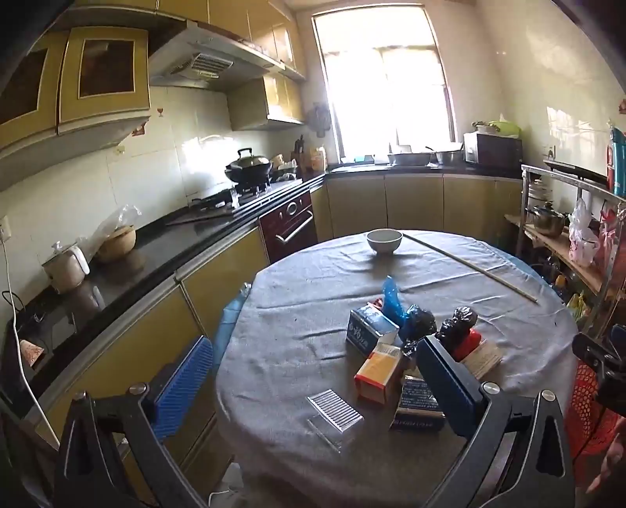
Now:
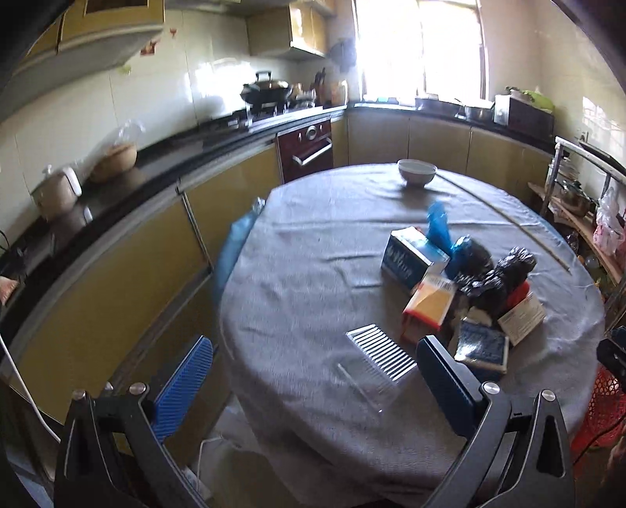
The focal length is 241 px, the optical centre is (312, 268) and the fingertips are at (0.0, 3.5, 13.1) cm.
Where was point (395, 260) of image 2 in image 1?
[355, 334]
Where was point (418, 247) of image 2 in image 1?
[370, 323]
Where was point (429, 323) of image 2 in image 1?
[375, 385]
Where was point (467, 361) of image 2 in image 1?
[408, 412]
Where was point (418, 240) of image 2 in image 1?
[372, 315]
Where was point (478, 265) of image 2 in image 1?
[424, 329]
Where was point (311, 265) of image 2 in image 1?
[288, 343]
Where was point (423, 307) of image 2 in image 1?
[371, 372]
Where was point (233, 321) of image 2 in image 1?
[228, 390]
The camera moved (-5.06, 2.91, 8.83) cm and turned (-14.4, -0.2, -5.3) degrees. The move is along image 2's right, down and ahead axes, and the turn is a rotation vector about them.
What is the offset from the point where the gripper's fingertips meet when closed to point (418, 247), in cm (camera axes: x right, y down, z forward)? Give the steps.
Match in image 1: (370, 323)
Lens distortion: too large to triangulate
Depth: about 31.5 cm
Right of the camera: about 14.8 cm
Down from the camera: about -2.9 cm
From the fingertips = (right, down, depth) - fingertips = (14.8, -2.9, 31.5) - (0.0, 3.5, 13.1) = (14.8, -6.4, 18.4) cm
Would closing now pinch that exact spot? no
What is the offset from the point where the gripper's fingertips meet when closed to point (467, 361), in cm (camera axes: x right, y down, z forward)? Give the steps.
Match in image 1: (408, 412)
Lens distortion: too large to triangulate
Depth: about 19.3 cm
Right of the camera: about 15.7 cm
Down from the camera: about 9.4 cm
From the fingertips = (right, down, depth) - fingertips = (15.7, 9.4, 19.3) - (0.0, 3.5, 13.1) = (15.7, 5.9, 6.2) cm
Would closing now pinch that exact spot? no
